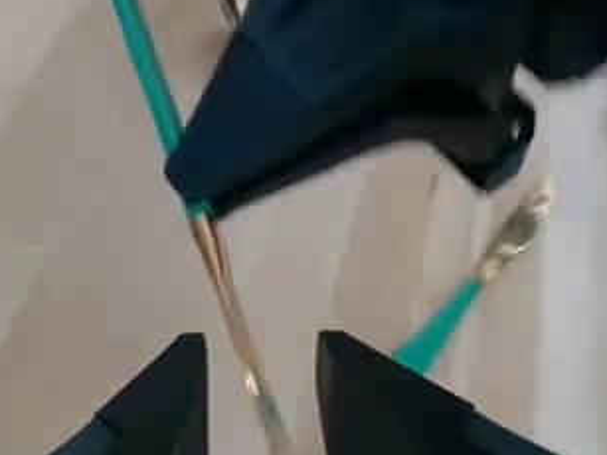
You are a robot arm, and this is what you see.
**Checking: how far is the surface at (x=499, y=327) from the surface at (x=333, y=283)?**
Around 0.115 m

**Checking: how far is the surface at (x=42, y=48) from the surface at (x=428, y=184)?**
Around 0.241 m

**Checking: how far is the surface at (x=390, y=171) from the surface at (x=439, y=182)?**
Around 0.039 m

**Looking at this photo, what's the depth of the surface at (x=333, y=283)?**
Around 0.348 m

